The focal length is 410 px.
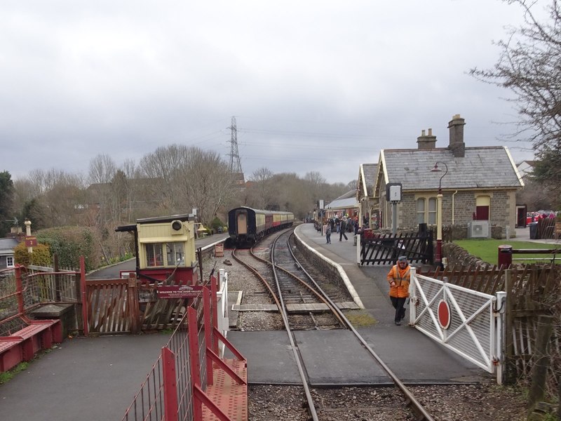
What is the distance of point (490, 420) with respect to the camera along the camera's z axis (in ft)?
15.1

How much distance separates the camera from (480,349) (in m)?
5.95

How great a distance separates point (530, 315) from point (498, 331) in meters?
0.47

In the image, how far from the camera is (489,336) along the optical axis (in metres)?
5.84

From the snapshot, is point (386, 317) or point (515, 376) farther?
point (386, 317)

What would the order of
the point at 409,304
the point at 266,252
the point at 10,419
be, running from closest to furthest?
1. the point at 10,419
2. the point at 409,304
3. the point at 266,252

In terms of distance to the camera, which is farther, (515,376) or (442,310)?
(442,310)

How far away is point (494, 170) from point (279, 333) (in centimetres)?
1940

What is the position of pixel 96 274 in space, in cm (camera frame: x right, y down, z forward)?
(-789, 275, 1752)

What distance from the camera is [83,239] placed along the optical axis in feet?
58.4

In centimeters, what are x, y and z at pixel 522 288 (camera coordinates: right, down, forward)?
(363, 117, 611)

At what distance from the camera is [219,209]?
2285 inches

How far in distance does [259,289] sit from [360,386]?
8907 millimetres

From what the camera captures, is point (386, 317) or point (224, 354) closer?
point (224, 354)

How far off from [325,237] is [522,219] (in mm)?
15283

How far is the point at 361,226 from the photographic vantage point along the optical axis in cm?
3328

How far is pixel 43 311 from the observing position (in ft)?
23.3

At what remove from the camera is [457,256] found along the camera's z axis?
13625mm

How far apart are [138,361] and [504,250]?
8264mm

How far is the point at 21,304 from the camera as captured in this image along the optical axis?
686 cm

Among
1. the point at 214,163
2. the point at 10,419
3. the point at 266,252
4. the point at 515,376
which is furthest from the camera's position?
the point at 214,163

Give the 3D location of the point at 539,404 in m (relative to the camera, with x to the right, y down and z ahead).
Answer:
(2.76, 2.06, 4.35)

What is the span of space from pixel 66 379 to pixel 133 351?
3.94 ft
